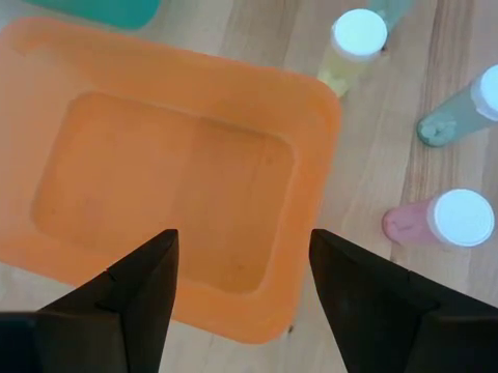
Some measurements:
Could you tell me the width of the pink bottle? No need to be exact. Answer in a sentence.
Side to side, the width of the pink bottle is about 0.02 m.

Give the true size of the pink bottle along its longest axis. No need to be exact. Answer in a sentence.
The estimate for the length of the pink bottle is 0.06 m.

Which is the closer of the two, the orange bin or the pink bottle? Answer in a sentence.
In the comparison between the orange bin and the pink bottle, the closer to the camera is the pink bottle.

